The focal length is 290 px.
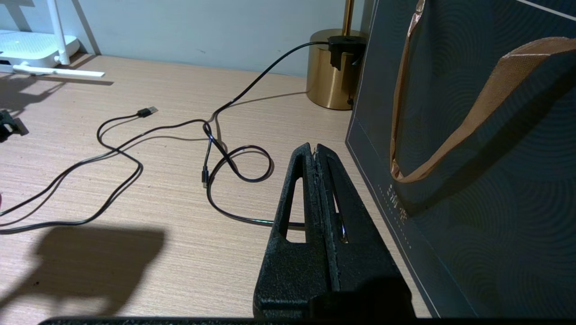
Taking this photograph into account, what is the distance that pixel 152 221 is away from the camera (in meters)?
0.346

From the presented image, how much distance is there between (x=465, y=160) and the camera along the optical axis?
0.730ft

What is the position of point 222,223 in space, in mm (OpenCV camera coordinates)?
(-78, 72, 348)

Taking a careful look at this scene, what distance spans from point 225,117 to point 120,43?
36.9cm

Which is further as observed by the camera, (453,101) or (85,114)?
(85,114)

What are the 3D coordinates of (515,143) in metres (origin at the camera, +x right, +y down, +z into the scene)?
(0.144, -0.012, 0.182)

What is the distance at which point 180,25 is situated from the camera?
61.9 cm

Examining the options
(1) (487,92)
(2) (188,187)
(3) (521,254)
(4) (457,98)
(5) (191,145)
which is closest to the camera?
(1) (487,92)

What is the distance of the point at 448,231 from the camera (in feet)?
0.820

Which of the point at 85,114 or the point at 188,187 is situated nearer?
the point at 188,187

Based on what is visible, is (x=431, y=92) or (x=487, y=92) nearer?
(x=487, y=92)

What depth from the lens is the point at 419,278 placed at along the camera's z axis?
295 millimetres

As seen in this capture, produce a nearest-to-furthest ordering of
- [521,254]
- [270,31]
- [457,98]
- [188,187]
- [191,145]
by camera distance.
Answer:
1. [521,254]
2. [457,98]
3. [188,187]
4. [191,145]
5. [270,31]

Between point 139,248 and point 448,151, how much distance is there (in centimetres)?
31.4

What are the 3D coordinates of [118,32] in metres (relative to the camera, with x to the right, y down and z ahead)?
(-0.381, -0.290, 0.647)

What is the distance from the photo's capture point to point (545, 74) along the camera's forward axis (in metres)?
0.160

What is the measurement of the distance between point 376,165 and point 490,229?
0.538 feet

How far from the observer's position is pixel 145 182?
392 millimetres

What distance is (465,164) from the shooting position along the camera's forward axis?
0.222 metres

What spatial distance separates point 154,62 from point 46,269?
0.499 metres

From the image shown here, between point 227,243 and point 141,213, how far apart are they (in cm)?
11.6

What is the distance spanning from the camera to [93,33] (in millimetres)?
655

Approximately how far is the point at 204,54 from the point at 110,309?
54.6 cm
